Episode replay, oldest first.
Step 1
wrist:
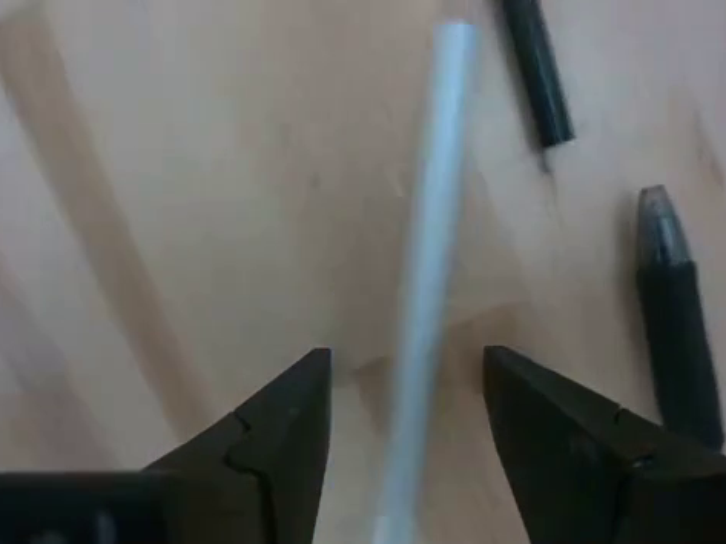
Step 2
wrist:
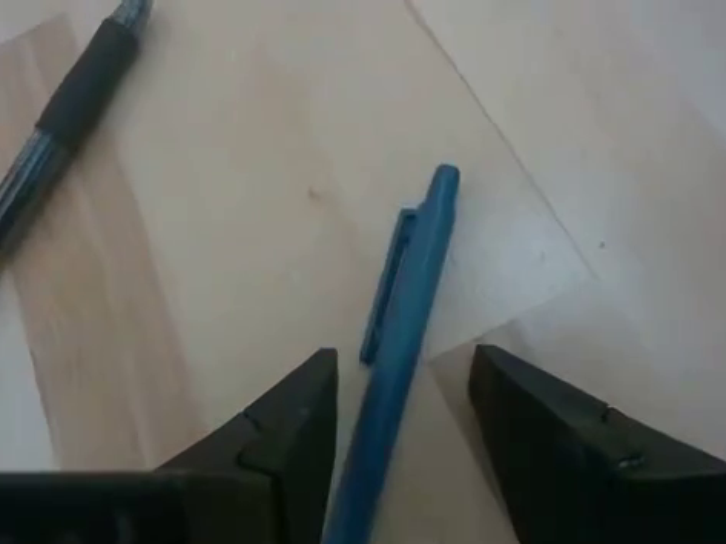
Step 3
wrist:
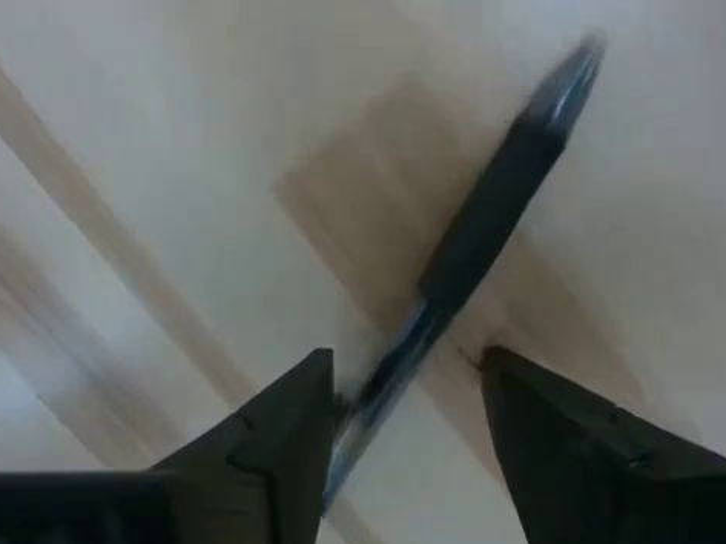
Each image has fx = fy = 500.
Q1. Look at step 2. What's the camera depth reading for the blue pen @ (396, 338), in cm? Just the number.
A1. 10.6

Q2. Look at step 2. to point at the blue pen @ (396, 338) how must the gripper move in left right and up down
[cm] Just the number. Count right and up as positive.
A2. -0.3, 0.7

